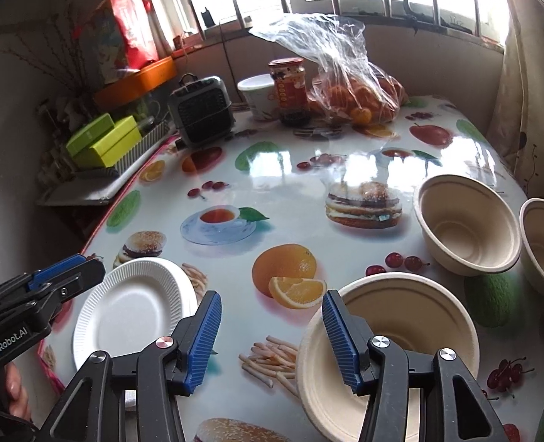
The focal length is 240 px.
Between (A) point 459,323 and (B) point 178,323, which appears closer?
(B) point 178,323

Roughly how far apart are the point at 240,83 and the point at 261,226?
1.230 ft

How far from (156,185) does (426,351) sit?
46.8 centimetres

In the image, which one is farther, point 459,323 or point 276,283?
point 276,283

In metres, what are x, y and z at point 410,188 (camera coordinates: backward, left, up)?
(-0.273, -0.182, 0.045)

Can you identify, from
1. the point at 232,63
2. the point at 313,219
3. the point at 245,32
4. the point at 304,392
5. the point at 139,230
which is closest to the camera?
the point at 304,392

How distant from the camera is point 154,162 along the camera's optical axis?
1.573ft

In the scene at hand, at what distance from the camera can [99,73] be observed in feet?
1.79

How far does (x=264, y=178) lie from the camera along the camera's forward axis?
34.4 centimetres

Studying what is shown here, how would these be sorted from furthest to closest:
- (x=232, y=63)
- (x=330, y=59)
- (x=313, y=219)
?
(x=232, y=63) > (x=330, y=59) > (x=313, y=219)

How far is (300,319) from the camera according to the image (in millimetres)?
195

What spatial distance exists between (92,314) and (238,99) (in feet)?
2.37

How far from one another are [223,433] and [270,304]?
13.0cm

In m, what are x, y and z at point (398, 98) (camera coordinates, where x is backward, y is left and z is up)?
(-0.396, -0.261, 0.259)

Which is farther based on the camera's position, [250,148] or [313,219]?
[250,148]

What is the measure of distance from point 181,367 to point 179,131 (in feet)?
1.50

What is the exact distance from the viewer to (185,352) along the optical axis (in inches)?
2.72

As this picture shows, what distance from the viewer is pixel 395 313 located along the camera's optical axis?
15.9 centimetres

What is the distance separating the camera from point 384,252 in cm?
22.2

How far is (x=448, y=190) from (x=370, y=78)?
29.5 cm

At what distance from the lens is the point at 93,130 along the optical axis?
0.46m

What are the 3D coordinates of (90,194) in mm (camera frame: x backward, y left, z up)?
(-503, 487, 79)

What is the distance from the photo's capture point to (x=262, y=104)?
46.2 centimetres
